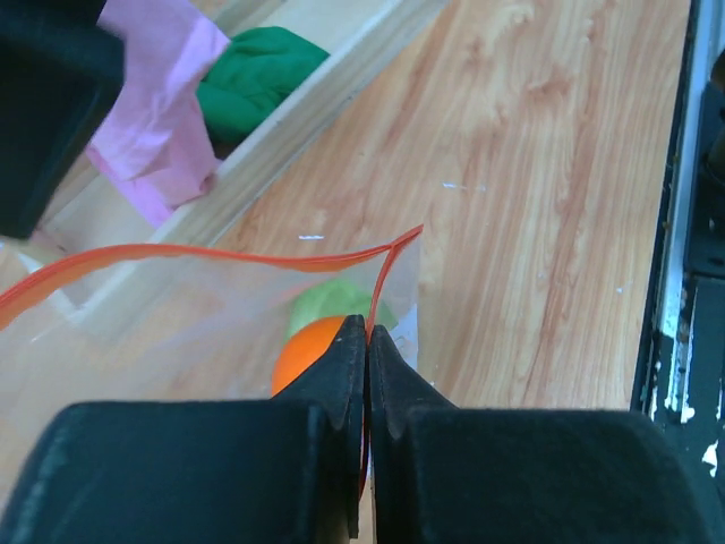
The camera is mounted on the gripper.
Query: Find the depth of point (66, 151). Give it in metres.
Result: Point (66, 151) sits about 0.110 metres away.
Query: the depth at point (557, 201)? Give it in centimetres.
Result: About 38.8 centimetres.
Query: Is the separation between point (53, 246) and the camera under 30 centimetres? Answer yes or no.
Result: no
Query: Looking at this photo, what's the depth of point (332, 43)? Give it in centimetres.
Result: It's about 55.3 centimetres away.
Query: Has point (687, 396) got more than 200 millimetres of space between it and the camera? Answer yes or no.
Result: yes
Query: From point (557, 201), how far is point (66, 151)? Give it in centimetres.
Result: approx 37.0 centimetres
